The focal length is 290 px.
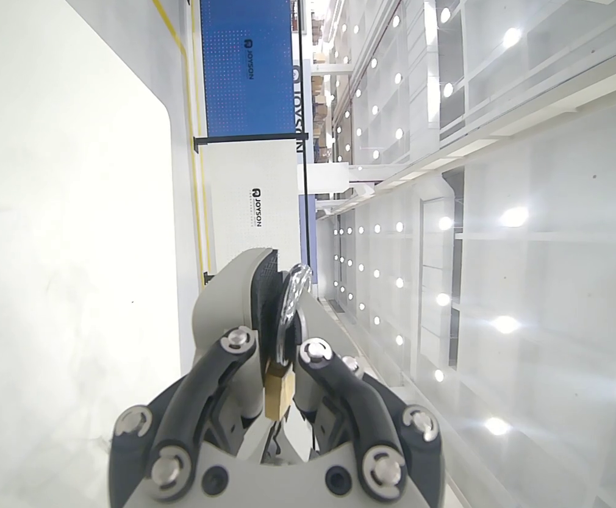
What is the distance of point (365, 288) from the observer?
10.91m

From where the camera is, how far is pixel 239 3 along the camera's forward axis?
290.9cm

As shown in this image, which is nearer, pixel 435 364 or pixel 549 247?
pixel 549 247

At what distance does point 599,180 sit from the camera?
4403 millimetres

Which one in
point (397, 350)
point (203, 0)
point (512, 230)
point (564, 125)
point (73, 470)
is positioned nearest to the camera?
point (73, 470)

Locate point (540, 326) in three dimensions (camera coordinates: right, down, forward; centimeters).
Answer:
(411.2, 127.9, 520.7)

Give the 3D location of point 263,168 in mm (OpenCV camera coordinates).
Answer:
(-473, -896, 3117)

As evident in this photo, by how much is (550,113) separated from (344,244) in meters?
6.98

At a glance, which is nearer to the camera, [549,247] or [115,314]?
[115,314]

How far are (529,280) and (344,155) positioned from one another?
271.65 inches

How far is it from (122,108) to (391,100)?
9.44m

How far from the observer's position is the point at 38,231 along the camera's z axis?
0.24 metres

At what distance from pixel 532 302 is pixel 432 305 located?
8.731 feet

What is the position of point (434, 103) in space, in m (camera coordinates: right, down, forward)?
(2.898, -3.451, 7.089)

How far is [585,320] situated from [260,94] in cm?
566.0

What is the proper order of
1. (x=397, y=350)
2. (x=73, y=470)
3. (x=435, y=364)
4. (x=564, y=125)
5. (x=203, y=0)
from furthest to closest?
1. (x=397, y=350)
2. (x=435, y=364)
3. (x=564, y=125)
4. (x=203, y=0)
5. (x=73, y=470)

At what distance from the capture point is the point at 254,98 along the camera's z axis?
3038 millimetres

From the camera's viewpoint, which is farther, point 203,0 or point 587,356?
point 587,356

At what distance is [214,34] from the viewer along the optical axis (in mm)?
2922

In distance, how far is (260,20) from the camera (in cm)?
295.7

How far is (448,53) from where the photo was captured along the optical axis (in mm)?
6722

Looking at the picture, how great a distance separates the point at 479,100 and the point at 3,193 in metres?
7.45

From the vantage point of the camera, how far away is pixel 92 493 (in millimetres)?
284
